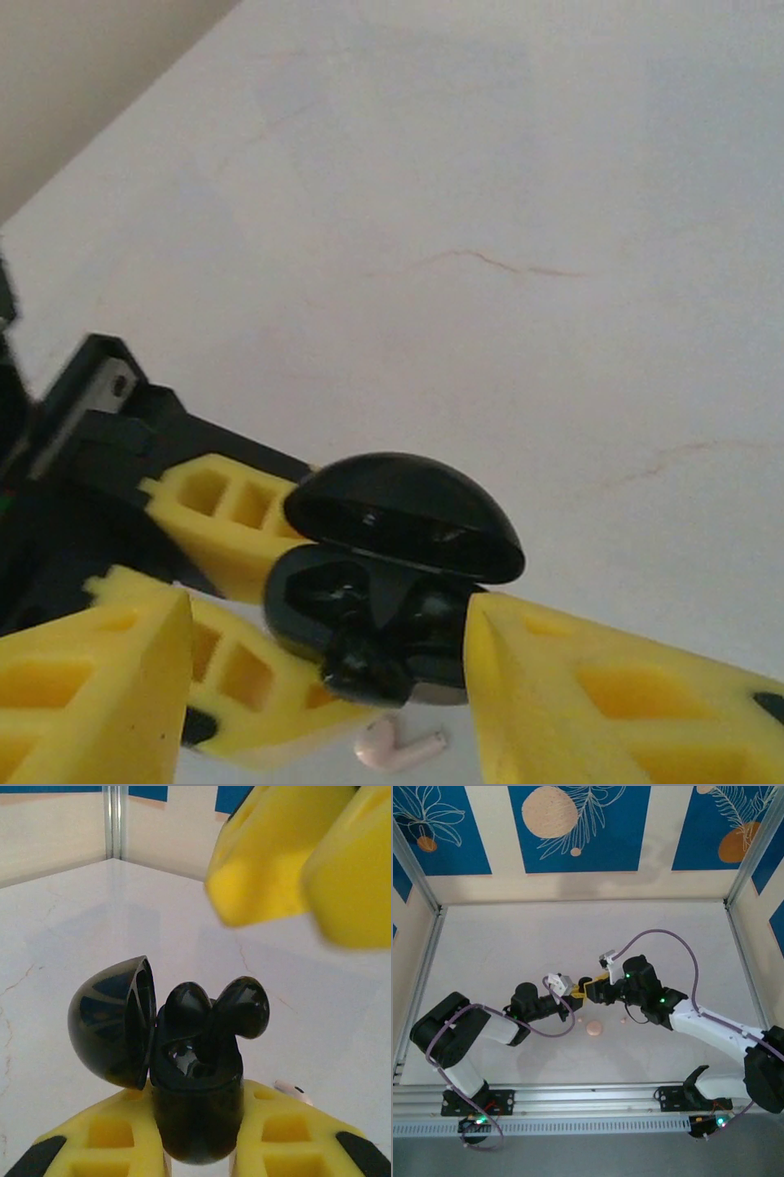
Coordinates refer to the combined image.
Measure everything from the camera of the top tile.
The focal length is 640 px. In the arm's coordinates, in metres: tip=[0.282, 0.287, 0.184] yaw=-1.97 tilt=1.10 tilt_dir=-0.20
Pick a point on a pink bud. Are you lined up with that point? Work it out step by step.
Pink bud: at (396, 753)
Spot straight below the gripper: (381, 657)
Offset right in the image ≈ -0.037 m (measured parallel to the ground, though from here the point appears right of the landing spot)
Offset up in the image ≈ -0.003 m
Image right, in the arm's axes = (cos(yaw), sin(yaw)) = (cos(-1.97), sin(-1.97)) = (-0.389, -0.921)
Image up, in the arm's axes = (-sin(yaw), cos(yaw)) = (0.921, -0.389)
Move = offset right × image right + offset up × image up = -0.037 × (-0.389, -0.921) + (-0.003) × (0.921, -0.389) = (0.012, 0.035) m
Target = tip + move = (0.282, 0.287) + (0.012, 0.035) = (0.294, 0.322) m
Distance to move = √(0.012² + 0.035²) = 0.037 m
Lined up (within 0.02 m)? 0.037 ≥ 0.02, so no
